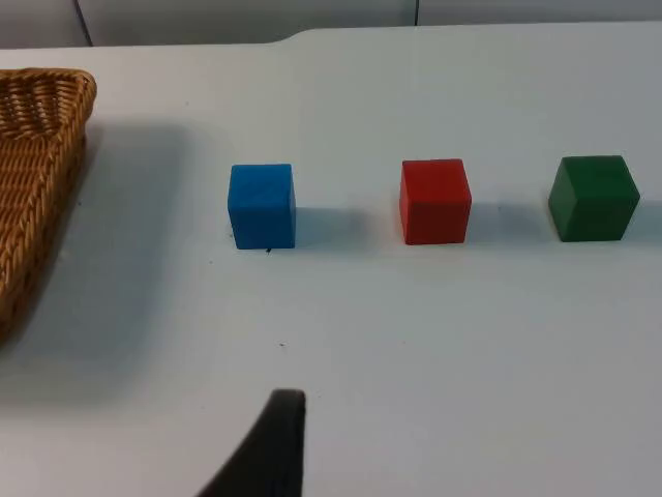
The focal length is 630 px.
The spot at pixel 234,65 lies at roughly 71.0 cm from the camera.
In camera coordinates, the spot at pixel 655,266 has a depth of 50.1 cm.
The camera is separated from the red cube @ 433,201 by 49.2 cm.
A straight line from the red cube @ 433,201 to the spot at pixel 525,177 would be 12.9 cm long.
